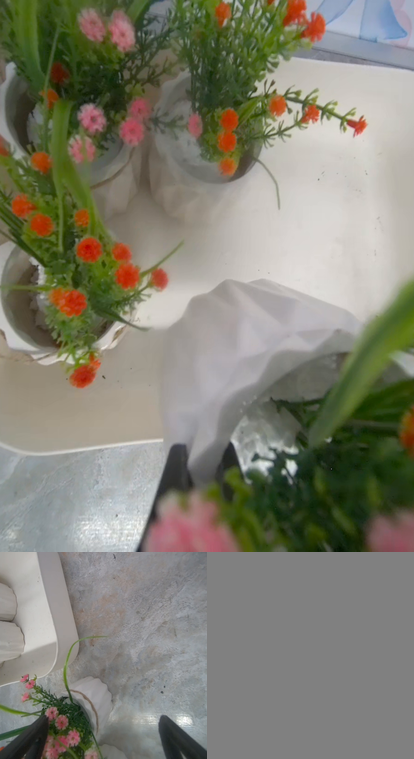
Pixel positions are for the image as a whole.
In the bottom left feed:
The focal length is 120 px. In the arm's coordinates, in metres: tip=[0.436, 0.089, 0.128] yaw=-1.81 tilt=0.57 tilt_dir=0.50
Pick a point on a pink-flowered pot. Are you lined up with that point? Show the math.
Pink-flowered pot: at (95, 693)
Spot straight below the gripper: (132, 683)
Gap right in the picture ~ -0.047 m
Gap up in the picture ~ -0.008 m
Picture right, in the arm's axes = (cos(yaw), sin(yaw)) = (cos(-1.81), sin(-1.81)) = (-0.237, -0.972)
Picture up, in the arm's axes = (-sin(yaw), cos(yaw)) = (0.972, -0.237)
Move = gap right * picture right + gap up * picture up = -0.047 * (-0.237, -0.972) + (-0.008) * (0.972, -0.237) = (0.003, 0.048) m
Target = tip + move = (0.436, 0.089) + (0.003, 0.048) = (0.439, 0.137) m
Length of the move = sqrt(0.003**2 + 0.048**2) = 0.048 m
Lined up (within 0.02 m)? 0.048 >= 0.02, so no
